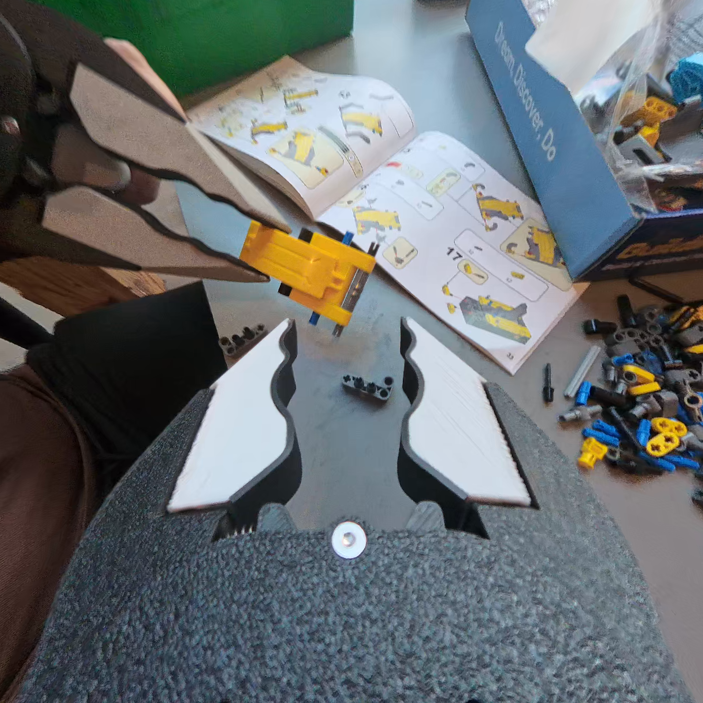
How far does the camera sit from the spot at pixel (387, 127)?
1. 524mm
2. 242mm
2

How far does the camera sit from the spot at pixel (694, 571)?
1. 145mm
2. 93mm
1

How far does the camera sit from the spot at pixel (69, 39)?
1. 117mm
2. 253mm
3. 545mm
1

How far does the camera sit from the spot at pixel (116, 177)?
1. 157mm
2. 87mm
1

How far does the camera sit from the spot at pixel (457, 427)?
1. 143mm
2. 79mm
2

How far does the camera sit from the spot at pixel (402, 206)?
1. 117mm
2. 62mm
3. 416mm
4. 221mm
4

